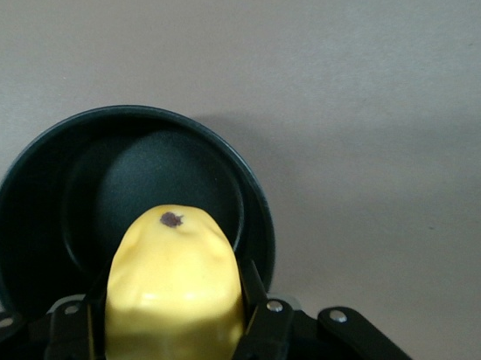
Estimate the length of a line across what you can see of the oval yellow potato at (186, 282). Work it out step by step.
Physical size ≈ 4.5 cm
Edges: (108, 282), (240, 282)
Apparent size = 240 - 108 = 132 px
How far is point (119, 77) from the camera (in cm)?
28.1
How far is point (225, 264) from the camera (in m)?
0.115
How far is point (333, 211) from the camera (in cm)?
27.9
